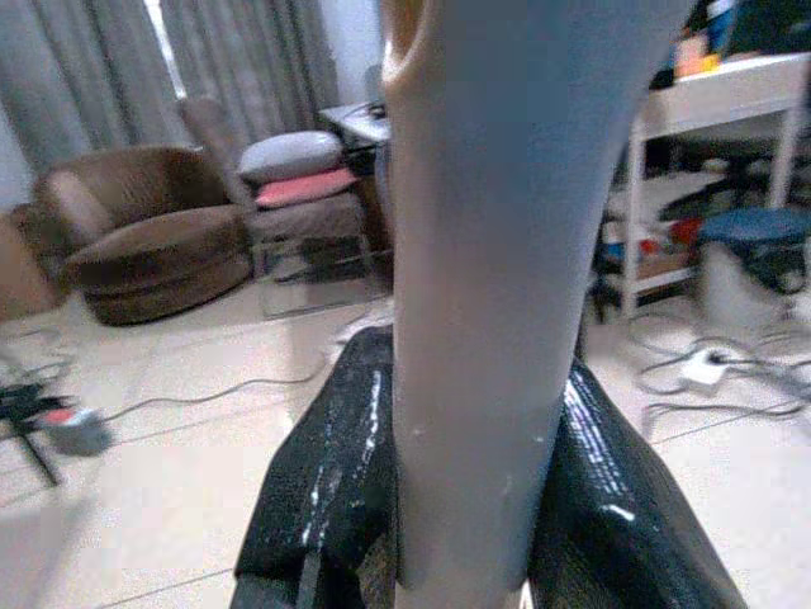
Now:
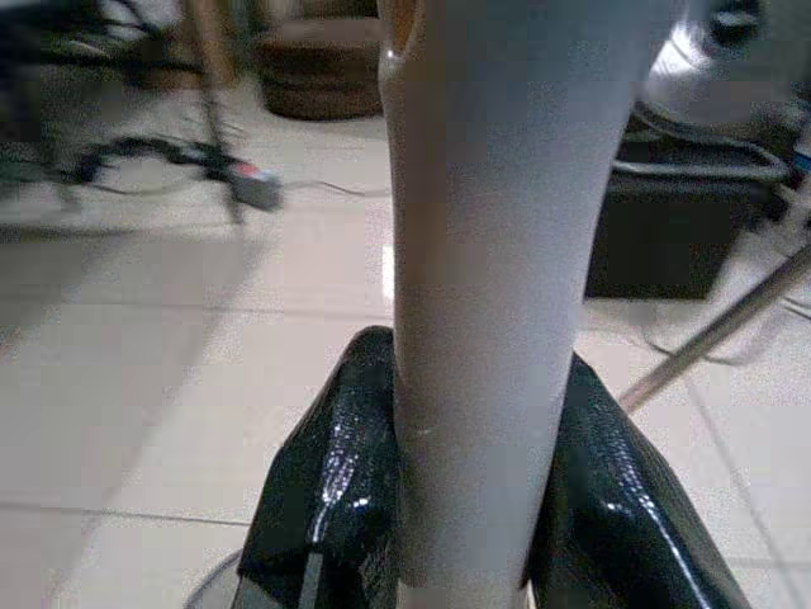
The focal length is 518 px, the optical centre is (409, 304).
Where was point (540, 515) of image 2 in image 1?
on the gripper
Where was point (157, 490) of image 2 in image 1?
out of view
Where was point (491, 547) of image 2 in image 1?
moved
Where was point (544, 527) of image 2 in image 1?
on the gripper
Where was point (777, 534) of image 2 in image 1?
out of view
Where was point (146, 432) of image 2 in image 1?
out of view
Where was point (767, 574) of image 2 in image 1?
out of view
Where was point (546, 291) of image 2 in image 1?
moved
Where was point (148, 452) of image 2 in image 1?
out of view
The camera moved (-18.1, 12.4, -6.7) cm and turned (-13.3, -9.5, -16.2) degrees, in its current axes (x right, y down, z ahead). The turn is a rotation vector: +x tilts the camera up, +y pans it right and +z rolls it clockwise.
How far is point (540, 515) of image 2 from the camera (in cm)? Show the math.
Match in image 1: it moves with the camera, so can't triangulate
Depth by eye ≈ 6.7 cm
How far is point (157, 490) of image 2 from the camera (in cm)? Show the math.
Match in image 1: out of view, so can't triangulate
Depth by eye ≈ 82.5 cm
